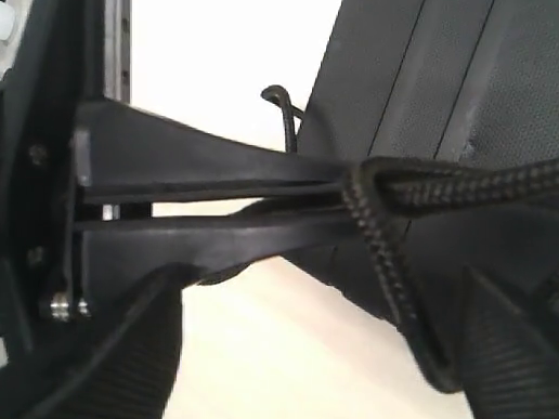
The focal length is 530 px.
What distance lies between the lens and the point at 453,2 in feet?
0.866

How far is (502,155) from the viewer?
24.3cm

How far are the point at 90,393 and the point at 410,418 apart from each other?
29.1 centimetres

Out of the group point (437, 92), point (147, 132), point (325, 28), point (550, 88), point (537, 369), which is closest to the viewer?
point (537, 369)

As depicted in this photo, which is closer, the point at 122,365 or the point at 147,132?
the point at 122,365

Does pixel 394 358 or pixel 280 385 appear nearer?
pixel 394 358

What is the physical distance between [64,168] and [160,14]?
1.523 feet

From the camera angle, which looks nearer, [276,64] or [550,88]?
[550,88]

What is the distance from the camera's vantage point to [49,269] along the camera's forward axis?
0.156 m

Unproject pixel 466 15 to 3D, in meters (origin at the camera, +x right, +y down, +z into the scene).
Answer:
(0.093, -0.096, 0.258)

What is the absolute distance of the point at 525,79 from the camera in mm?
237

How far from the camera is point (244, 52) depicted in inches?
18.51

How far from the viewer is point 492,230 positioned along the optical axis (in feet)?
0.799

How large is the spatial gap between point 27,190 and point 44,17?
0.046 meters

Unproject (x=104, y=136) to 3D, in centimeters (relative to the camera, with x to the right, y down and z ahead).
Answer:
(-4.7, -2.0, 14.7)

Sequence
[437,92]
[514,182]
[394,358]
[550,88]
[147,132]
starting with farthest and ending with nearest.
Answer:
[394,358], [437,92], [550,88], [147,132], [514,182]

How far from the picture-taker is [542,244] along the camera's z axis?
0.750 feet

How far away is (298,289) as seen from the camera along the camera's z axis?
1.329 ft

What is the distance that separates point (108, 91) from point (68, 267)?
0.173 feet

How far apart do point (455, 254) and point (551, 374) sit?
17.6cm

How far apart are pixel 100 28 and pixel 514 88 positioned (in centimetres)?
18.1

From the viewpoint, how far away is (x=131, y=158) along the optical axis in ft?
0.478

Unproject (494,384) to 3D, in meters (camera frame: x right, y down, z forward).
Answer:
(0.042, 0.034, 0.105)
